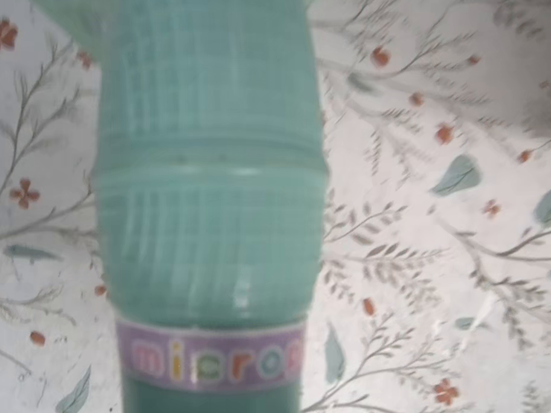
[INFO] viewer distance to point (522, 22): 281 millimeters
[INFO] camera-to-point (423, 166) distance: 253 millimeters
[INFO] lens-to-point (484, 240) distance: 259 millimeters
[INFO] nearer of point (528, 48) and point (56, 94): point (56, 94)
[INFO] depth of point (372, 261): 239 millimeters
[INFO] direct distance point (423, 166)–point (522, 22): 110 millimeters
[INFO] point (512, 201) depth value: 266 millimeters
